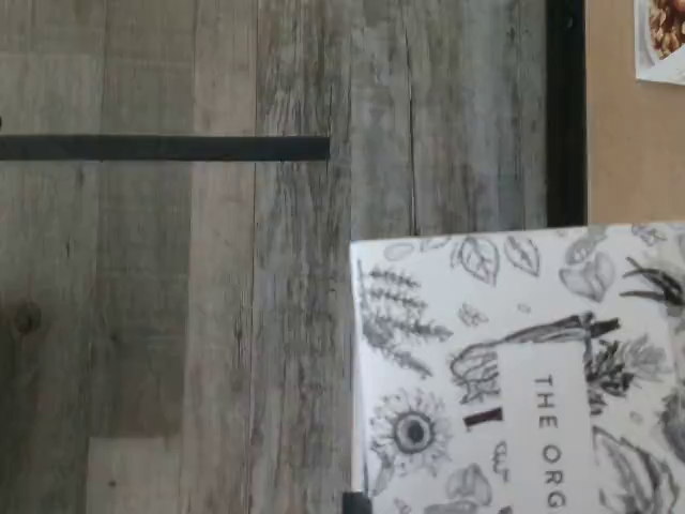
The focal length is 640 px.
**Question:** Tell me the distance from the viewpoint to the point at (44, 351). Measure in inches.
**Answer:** about 17.9 inches

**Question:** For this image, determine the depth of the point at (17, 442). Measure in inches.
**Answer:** about 17.6 inches

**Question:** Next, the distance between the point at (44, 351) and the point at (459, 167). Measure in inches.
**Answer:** about 13.0 inches

